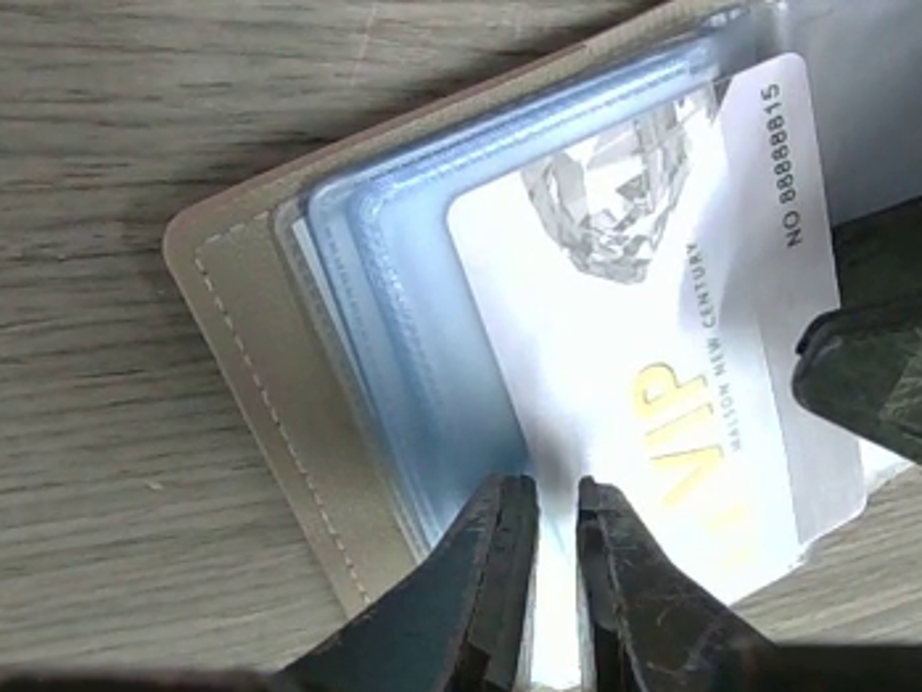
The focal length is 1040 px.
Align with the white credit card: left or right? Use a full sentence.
With the gripper as reference, the white credit card sits to the right.
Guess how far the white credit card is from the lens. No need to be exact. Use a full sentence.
The picture puts the white credit card at a depth of 14 cm.
